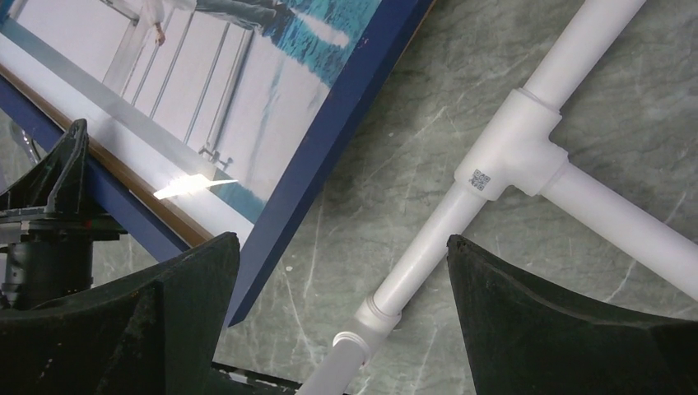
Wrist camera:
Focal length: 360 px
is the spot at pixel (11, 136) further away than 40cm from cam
yes
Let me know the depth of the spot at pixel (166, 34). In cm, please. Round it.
30cm
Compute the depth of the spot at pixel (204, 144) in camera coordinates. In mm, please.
284mm
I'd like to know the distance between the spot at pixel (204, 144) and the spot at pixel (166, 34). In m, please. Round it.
0.11m
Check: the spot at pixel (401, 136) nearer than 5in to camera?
no
